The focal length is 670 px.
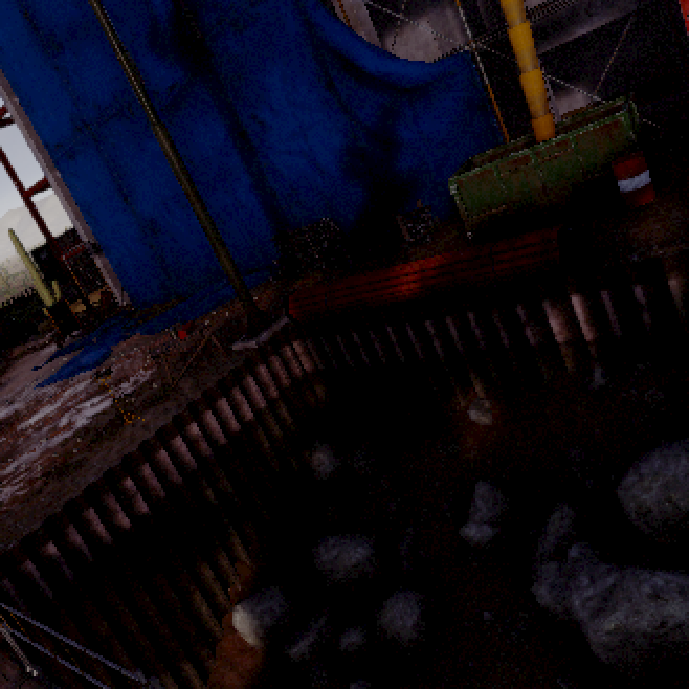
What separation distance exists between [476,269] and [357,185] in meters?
8.82

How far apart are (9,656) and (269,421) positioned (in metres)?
8.73

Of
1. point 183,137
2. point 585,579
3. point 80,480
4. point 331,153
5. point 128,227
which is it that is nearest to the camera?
point 585,579

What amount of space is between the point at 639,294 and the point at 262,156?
14.2m

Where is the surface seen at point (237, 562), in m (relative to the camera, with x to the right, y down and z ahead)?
(-2.53, 5.05, 15.17)

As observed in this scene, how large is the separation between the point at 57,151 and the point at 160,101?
8.56 meters

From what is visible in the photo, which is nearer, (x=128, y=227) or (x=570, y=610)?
(x=570, y=610)

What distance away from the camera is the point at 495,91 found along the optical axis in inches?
928

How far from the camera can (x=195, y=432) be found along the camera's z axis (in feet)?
47.8

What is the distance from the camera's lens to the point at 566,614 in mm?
9687

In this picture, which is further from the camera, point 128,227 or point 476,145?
point 128,227

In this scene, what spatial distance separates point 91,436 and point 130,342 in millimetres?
9660

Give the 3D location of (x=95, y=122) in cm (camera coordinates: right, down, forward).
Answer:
(-1024, -904, 2626)

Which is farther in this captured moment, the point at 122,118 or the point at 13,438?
the point at 122,118

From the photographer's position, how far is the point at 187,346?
1994cm

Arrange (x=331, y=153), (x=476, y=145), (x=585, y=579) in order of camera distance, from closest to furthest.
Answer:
(x=585, y=579)
(x=476, y=145)
(x=331, y=153)

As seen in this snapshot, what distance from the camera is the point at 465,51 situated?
17.3 meters

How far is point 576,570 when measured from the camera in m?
9.99

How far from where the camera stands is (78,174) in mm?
28693

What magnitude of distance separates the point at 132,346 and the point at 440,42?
15.0m

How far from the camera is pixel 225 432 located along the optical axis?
15306 mm

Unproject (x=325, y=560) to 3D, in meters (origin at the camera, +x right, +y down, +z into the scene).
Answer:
(-0.48, 4.60, 14.26)

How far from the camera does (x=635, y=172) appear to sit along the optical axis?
1376 cm
